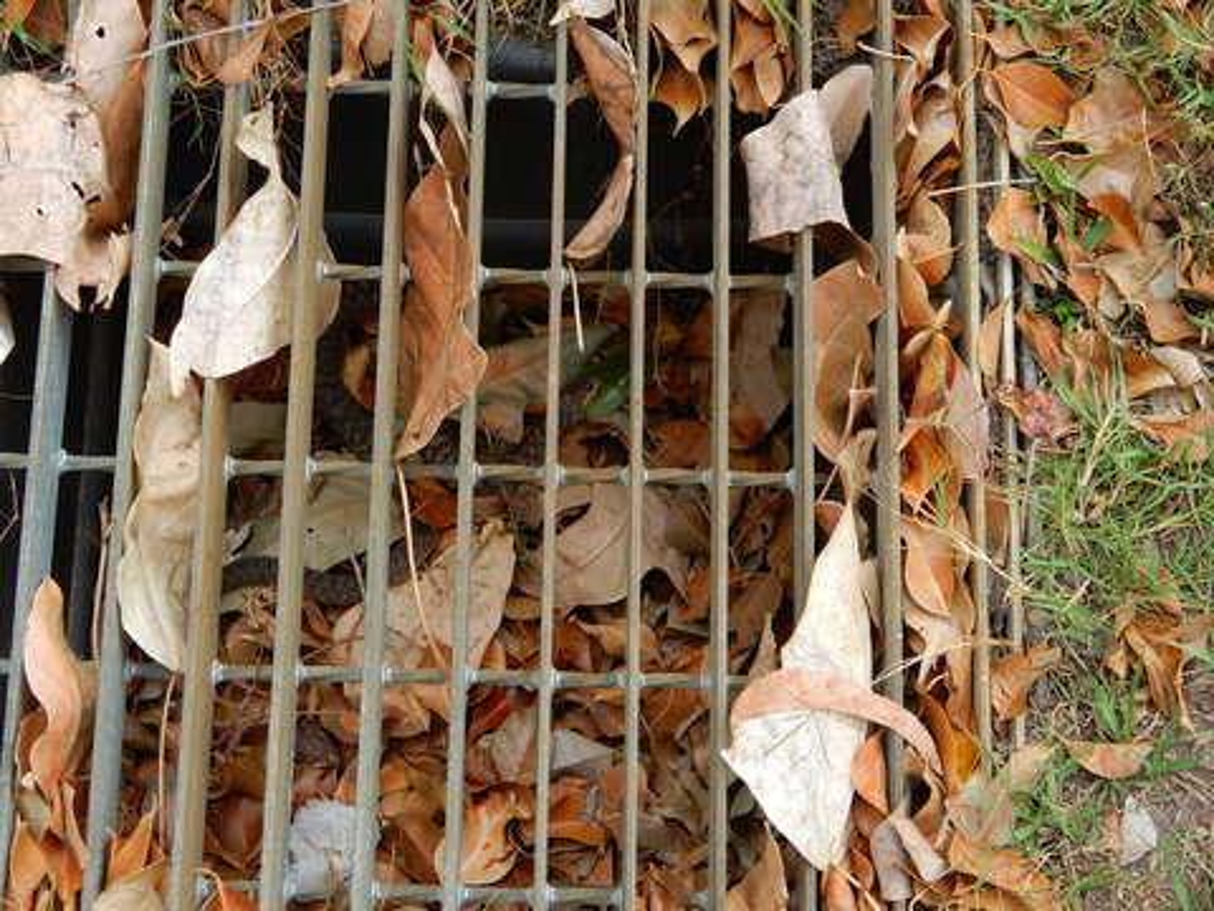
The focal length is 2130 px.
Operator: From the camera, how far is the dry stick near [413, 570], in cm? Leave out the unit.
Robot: 74.5
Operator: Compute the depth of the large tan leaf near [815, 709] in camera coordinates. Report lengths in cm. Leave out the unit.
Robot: 72.2
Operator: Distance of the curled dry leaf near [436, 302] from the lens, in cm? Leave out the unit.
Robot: 74.1
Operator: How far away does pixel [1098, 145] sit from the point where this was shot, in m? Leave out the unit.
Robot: 0.776
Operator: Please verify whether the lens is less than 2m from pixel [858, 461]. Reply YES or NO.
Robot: YES
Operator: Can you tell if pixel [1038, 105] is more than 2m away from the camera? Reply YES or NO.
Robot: NO
